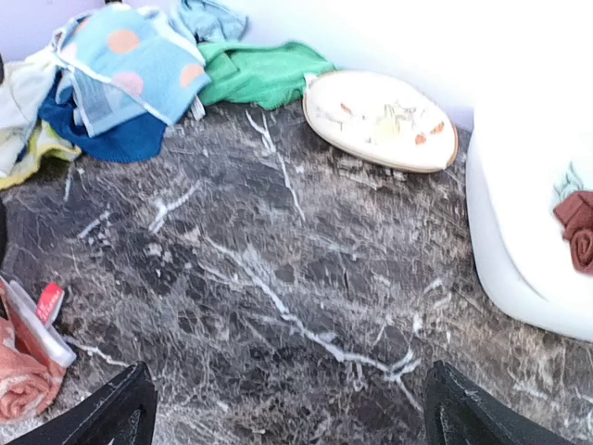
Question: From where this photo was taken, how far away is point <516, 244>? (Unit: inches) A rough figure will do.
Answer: 8

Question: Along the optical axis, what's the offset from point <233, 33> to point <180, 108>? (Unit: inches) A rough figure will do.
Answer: -6

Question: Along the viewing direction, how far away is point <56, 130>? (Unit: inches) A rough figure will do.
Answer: 11

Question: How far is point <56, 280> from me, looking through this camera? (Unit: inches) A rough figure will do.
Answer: 9

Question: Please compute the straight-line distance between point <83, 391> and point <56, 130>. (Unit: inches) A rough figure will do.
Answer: 11

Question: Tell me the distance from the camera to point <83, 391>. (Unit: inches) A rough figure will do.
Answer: 7

